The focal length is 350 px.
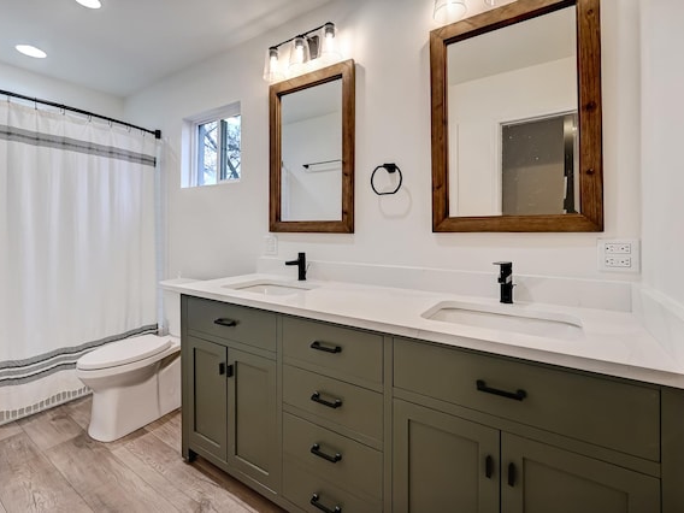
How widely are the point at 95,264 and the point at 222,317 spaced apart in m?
1.55

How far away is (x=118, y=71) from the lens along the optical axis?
258cm

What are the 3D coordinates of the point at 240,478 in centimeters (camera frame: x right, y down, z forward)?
(-44, 95, 149)

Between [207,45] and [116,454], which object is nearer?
[116,454]

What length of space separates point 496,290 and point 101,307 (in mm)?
2593

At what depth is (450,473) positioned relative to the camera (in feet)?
3.19

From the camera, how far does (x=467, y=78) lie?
57.9 inches

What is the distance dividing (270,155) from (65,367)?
1.97 meters

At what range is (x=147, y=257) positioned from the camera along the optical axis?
2.72 metres

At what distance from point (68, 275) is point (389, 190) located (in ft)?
7.29

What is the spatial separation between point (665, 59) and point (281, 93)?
1.68 metres

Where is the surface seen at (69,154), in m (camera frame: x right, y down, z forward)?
(-1.83, -0.68, 2.31)

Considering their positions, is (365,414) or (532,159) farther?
(532,159)

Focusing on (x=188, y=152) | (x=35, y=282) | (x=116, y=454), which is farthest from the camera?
(x=188, y=152)

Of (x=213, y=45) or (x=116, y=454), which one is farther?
(x=213, y=45)

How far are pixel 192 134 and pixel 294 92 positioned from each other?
1.11 meters

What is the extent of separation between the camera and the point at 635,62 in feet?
3.80

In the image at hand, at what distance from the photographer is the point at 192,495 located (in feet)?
4.95

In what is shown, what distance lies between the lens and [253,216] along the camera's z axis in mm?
2195

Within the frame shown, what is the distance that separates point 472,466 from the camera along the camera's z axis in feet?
3.08

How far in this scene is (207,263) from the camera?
2.46 metres

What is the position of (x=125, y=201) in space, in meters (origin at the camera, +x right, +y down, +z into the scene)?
(-1.63, -0.41, 2.61)

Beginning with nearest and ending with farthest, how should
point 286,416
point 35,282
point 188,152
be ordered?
point 286,416
point 35,282
point 188,152
